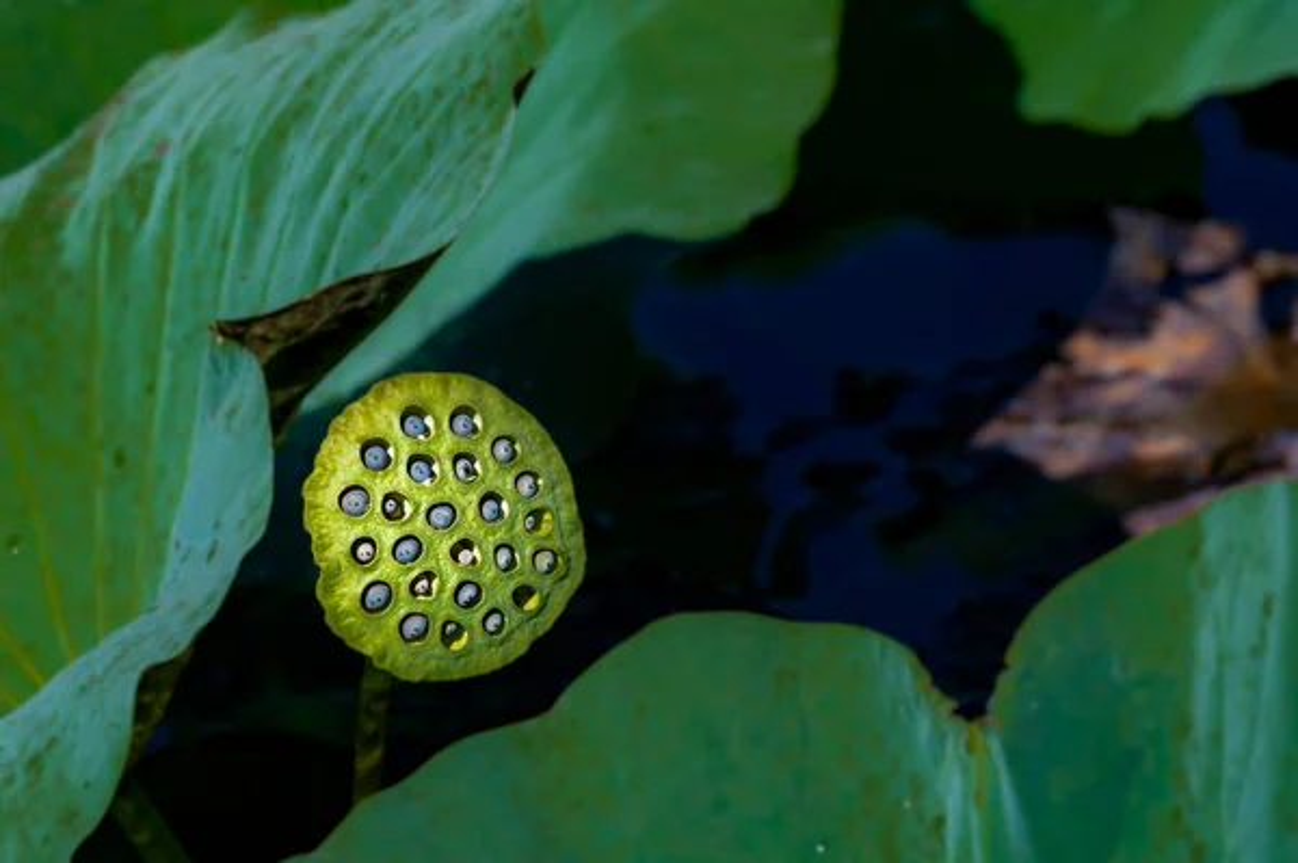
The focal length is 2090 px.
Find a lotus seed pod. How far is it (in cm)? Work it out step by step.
Pixel: (442, 528)
Opposite edges: (416, 375), (466, 675)
Size in pixels = sqrt((466 - 416)^2 + (675 - 375)^2) = 304 px
Physical size ≈ 10.0 cm
Depth = focal length * physical size / size in pixels = 2090 * 10.0 / 304 = 68.8 cm
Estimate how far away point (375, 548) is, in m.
0.675
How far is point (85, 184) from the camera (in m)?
0.782
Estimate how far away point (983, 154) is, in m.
1.012
